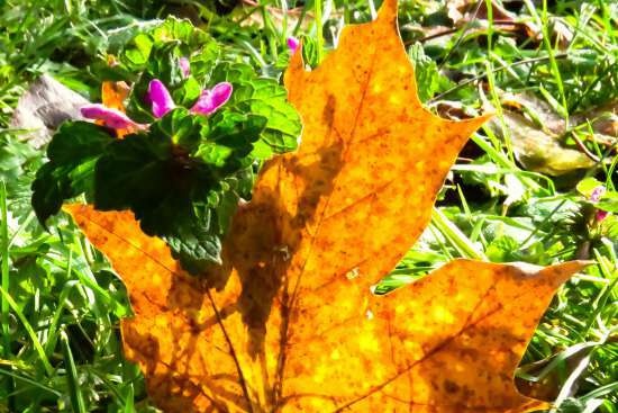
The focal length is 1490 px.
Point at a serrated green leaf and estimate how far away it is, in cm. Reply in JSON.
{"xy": [69, 167], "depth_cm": 24.2}
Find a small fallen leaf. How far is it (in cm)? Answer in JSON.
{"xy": [538, 136], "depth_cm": 39.5}
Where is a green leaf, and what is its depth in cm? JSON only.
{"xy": [173, 185], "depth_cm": 23.8}
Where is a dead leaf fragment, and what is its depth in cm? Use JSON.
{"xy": [46, 109], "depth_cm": 36.4}
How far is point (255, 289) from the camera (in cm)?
25.8
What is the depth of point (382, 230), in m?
0.253
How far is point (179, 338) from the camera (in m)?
0.260
